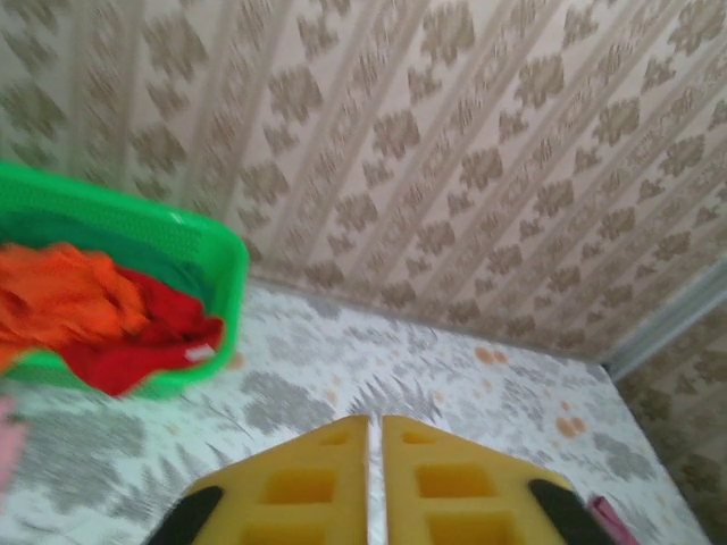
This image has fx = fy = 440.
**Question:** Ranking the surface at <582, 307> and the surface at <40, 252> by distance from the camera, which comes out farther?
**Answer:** surface at <582, 307>

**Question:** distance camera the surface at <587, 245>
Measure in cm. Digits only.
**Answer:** 76.9

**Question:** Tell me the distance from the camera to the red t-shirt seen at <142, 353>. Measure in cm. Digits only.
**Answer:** 40.9

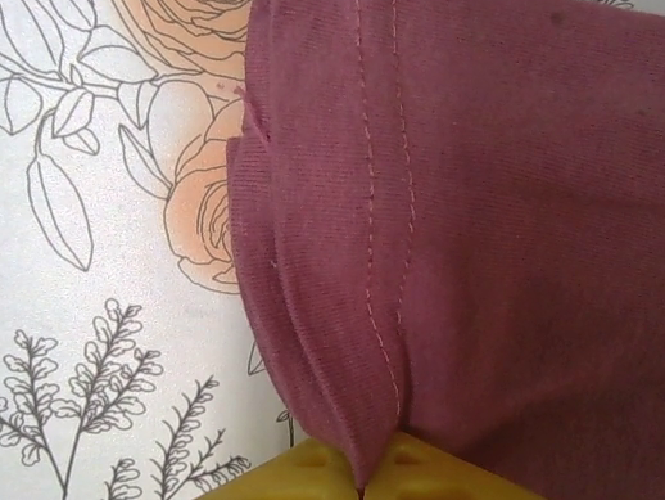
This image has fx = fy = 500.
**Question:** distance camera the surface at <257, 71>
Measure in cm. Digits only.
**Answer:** 8.5

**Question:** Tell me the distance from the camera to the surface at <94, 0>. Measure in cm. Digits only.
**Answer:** 8.4

